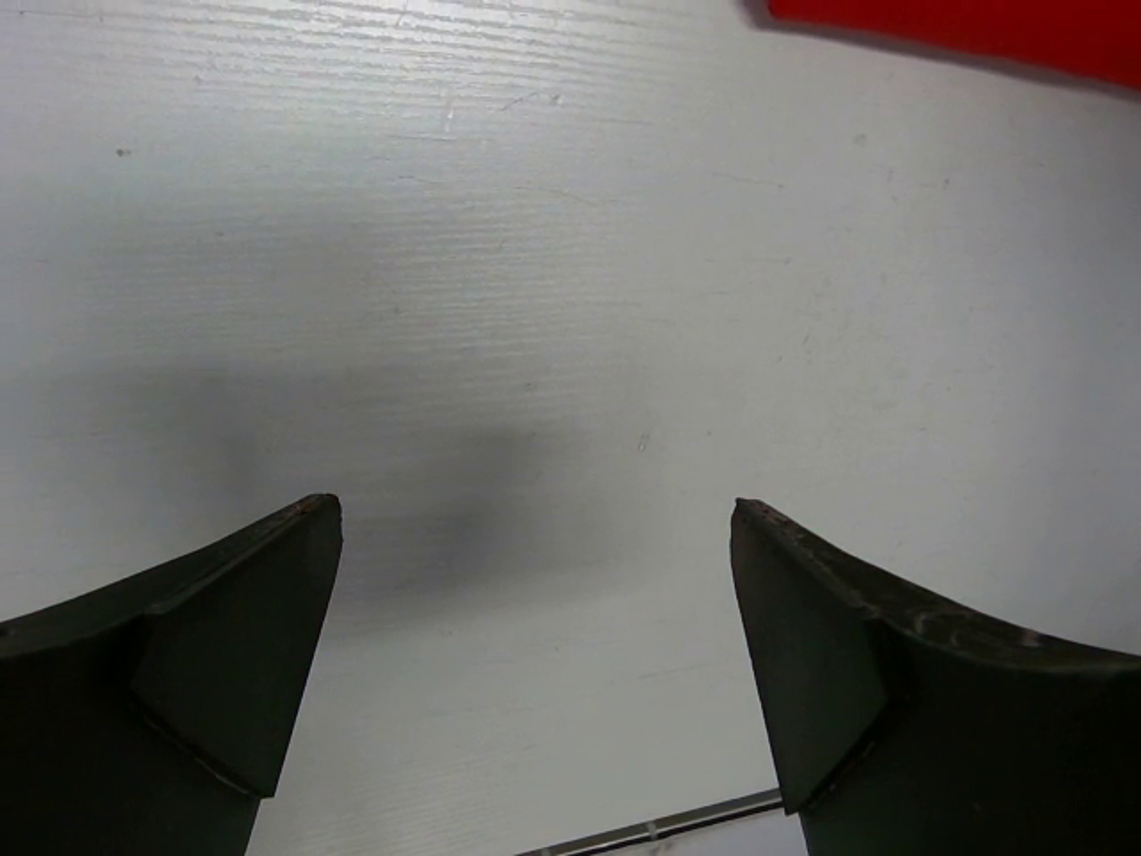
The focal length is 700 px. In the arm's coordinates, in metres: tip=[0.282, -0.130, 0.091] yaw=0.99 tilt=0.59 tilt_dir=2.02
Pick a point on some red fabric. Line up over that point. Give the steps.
Red fabric: at (1079, 36)
Going straight down, the gripper lands at: (459, 397)
Error right in the image ≈ 0.207 m
Error up in the image ≈ 0.106 m
Image right, in the arm's axes = (cos(yaw), sin(yaw)) = (cos(0.99), sin(0.99)) = (0.549, 0.836)
Image up, in the arm's axes = (-sin(yaw), cos(yaw)) = (-0.836, 0.549)
Move = error right × image right + error up × image up = 0.207 × (0.549, 0.836) + 0.106 × (-0.836, 0.549) = (0.025, 0.231) m
Goal = tip + move = (0.282, -0.130) + (0.025, 0.231) = (0.307, 0.101) m
Length of the move = √(0.025² + 0.231²) = 0.232 m
Lined up to begin with (within 0.02 m)? 0.232 ≥ 0.02, so no
